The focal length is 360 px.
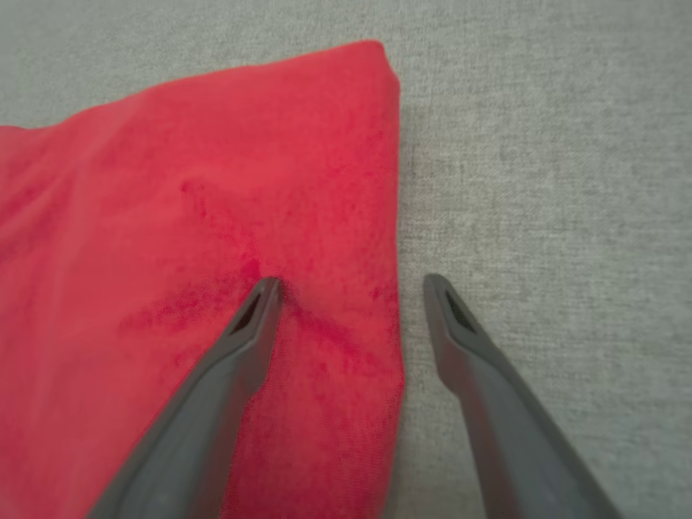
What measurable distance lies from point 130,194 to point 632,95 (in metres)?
0.162

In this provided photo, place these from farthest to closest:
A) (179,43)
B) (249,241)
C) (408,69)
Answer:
(179,43) > (408,69) > (249,241)

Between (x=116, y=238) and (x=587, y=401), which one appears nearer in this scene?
(x=587, y=401)

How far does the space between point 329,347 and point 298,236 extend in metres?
0.032

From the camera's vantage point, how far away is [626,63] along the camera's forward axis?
0.113 metres

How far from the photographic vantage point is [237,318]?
88 millimetres

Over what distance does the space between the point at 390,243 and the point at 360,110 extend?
3.8cm

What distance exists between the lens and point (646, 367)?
0.280ft

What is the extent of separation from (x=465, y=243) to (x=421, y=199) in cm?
2.0

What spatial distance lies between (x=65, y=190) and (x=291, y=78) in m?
0.093

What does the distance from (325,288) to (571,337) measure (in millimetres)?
64

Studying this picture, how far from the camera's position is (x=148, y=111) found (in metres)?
0.115

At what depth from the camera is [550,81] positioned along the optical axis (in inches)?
4.57

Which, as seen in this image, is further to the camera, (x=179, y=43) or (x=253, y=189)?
(x=179, y=43)

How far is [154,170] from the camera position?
11.4cm

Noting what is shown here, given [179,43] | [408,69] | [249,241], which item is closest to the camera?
[249,241]

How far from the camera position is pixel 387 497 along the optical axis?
3.55 inches

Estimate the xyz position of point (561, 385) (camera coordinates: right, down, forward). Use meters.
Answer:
(0.053, 0.031, 0.088)

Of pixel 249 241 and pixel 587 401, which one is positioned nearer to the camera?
pixel 587 401

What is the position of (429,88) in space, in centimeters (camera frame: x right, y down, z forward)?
(2.9, -6.1, 12.6)

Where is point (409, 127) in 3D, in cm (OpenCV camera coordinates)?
(2.2, -4.5, 12.2)

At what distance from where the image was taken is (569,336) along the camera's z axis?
91 millimetres

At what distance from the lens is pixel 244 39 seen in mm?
162
